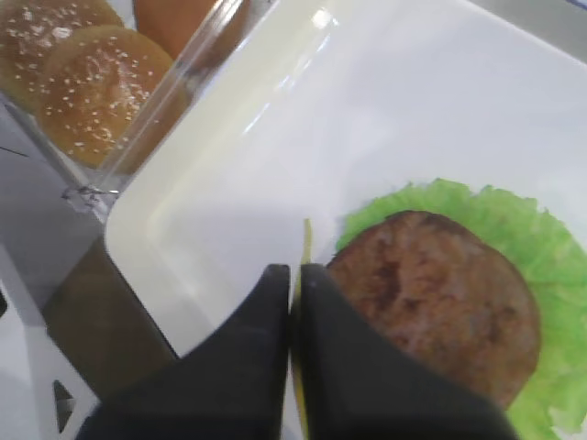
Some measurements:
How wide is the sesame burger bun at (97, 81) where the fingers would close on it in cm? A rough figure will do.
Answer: 6 centimetres
